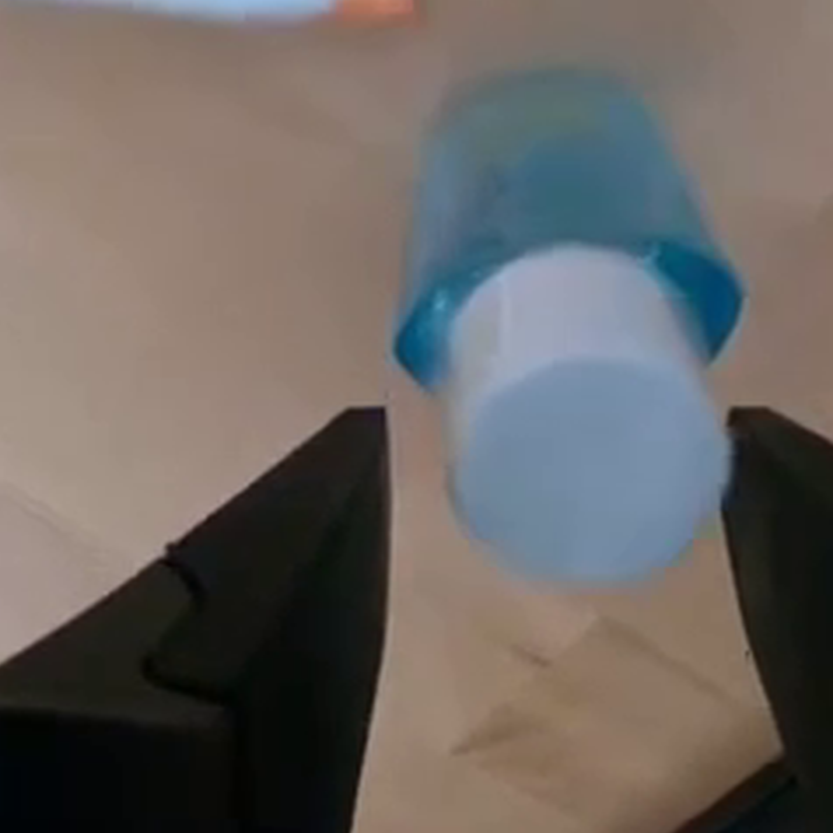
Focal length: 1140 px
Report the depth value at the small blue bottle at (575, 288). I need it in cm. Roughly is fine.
10 cm
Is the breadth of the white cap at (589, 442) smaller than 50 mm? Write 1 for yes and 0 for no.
1
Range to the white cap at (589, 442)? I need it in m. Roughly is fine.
0.09 m
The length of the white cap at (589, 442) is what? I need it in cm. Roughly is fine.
3 cm
